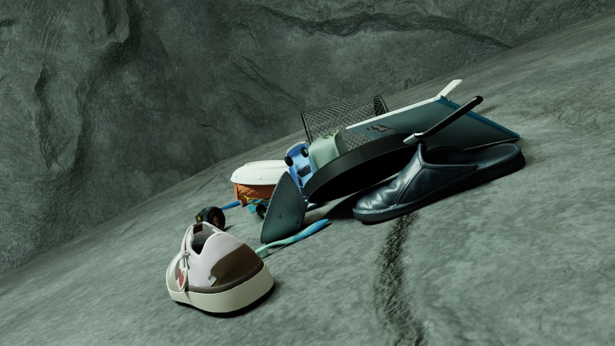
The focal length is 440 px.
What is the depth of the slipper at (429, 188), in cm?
67.5
